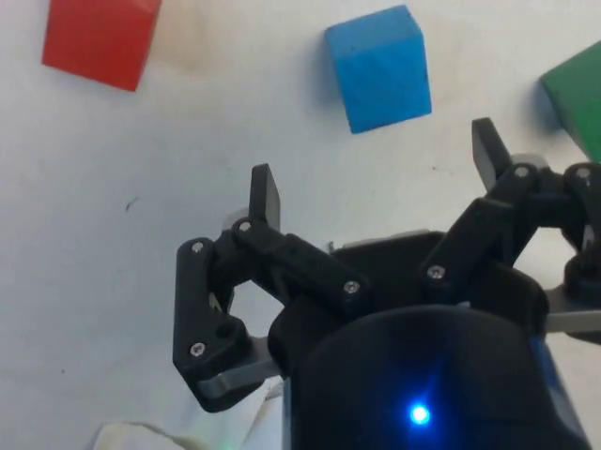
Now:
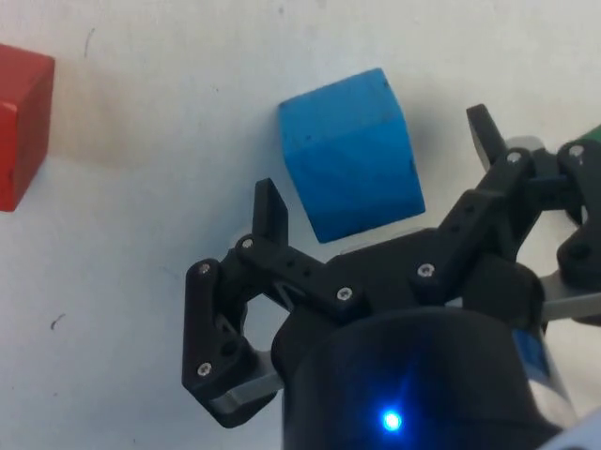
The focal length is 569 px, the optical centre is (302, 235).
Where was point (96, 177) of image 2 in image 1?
[181, 79]
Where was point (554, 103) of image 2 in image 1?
[531, 43]
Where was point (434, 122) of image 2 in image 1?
[441, 52]
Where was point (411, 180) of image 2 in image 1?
[423, 86]
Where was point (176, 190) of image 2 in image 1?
[240, 95]
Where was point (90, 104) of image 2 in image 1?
[186, 19]
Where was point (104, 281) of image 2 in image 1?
[175, 169]
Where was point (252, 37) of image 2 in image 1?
out of view
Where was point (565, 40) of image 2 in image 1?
out of view
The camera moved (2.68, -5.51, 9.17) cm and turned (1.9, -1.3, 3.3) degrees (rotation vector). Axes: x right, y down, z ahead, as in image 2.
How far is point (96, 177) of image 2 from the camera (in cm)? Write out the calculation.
In image 1: (181, 79)
Lens distortion: small
Corrected for the turn = (181, 79) rotated by (-1.9, 1.3, -3.3) degrees = (187, 107)
Shift in x = 187 - 96 = 91 px
Pixels from centre = 187 - 302 = -115 px
Depth = (focal length · move right - pixels from centre · move ahead) / shift = (569 · 2.68 - (-115) · 9.17) / 91 = (1524.92 - (-1054.55)) / 91 = 2579.47 / 91 = 28.3 cm
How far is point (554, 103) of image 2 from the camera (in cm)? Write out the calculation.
In image 1: (531, 43)
Lens distortion: small
Corrected for the turn = (531, 43) rotated by (-1.9, 1.3, -3.3) degrees = (533, 49)
Shift in y = 49 - 103 = -54 px
Pixels from centre = 49 - 235 = -186 px
Depth = (focal length · move down - pixels from centre · move ahead) / shift = (569 · (-5.51) - (-186) · 9.17) / (-54) = (-3135.19 - (-1705.62)) / (-54) = -1429.57 / (-54) = 26.5 cm
